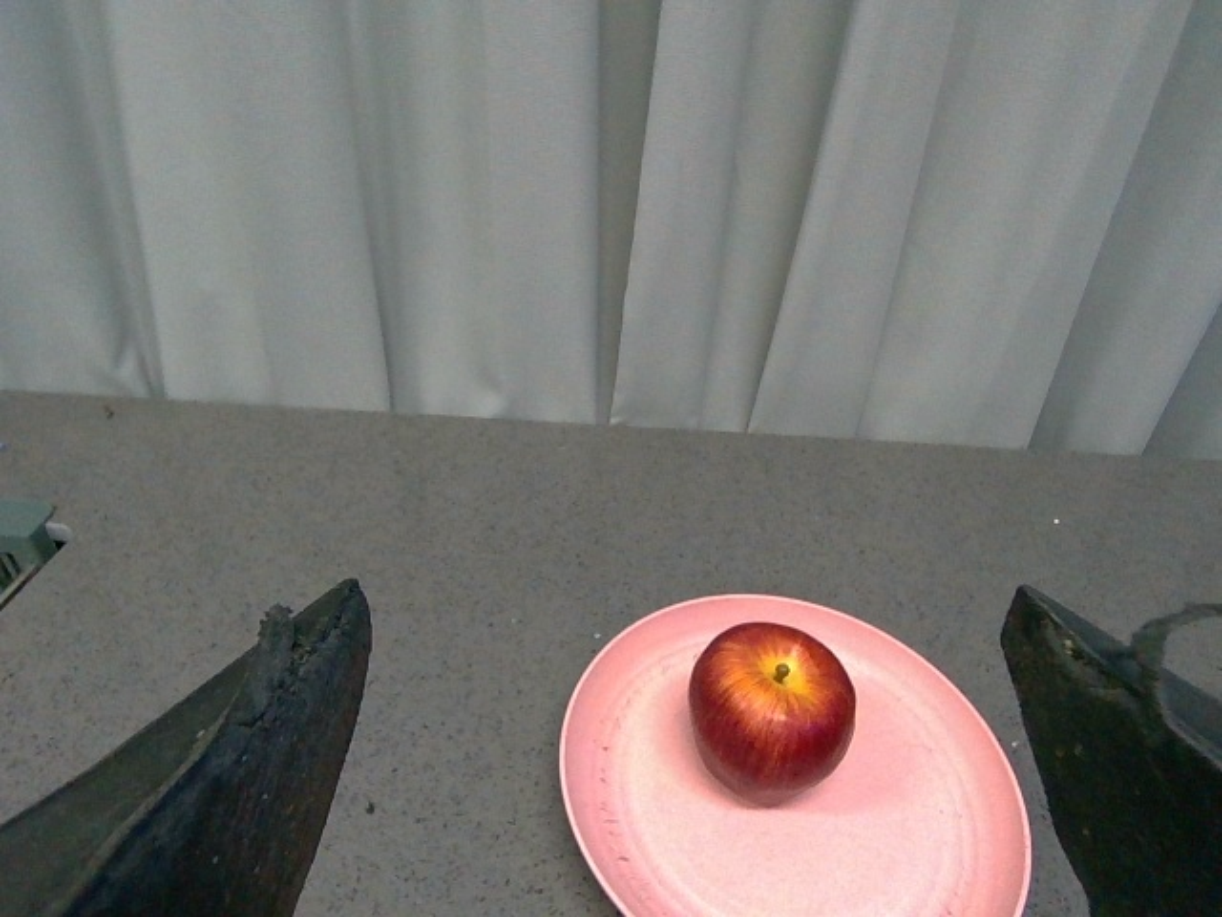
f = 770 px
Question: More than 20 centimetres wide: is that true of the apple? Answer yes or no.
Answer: No.

